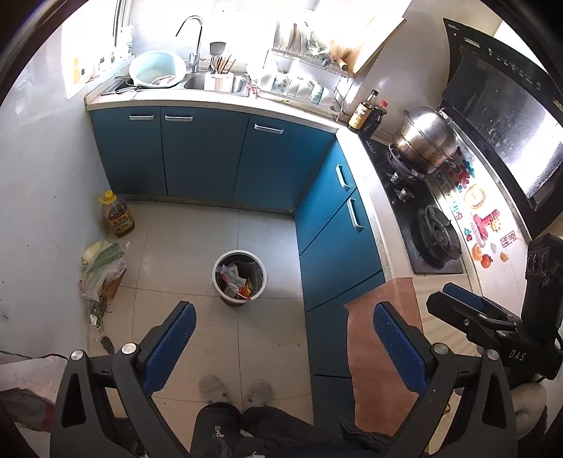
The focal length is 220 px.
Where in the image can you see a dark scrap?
[108, 344]

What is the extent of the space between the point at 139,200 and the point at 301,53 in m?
1.272

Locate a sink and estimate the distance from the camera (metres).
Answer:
(196, 83), 0.867 metres

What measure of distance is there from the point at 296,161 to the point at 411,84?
738mm

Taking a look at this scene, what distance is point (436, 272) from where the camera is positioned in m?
0.608

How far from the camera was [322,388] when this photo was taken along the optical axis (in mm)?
824

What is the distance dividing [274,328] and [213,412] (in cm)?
58.1

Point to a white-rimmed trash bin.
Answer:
(214, 279)

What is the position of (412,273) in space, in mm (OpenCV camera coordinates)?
(420, 115, 569)

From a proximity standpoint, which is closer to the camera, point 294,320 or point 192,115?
point 192,115

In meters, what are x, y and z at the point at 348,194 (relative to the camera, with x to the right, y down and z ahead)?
(0.273, -0.166, 0.795)

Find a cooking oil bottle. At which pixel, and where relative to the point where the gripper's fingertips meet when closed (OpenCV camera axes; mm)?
[118, 215], offset (-872, -151, 789)

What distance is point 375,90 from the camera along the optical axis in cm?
74.2

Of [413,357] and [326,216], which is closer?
[413,357]

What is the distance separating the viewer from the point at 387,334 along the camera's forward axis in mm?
85

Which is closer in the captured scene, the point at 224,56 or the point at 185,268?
the point at 224,56

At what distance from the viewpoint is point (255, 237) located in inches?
52.08

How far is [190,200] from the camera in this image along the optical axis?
1.262m

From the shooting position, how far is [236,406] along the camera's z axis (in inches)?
31.71

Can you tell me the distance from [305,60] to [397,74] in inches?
17.05

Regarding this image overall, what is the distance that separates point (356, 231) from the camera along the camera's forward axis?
28.84 inches
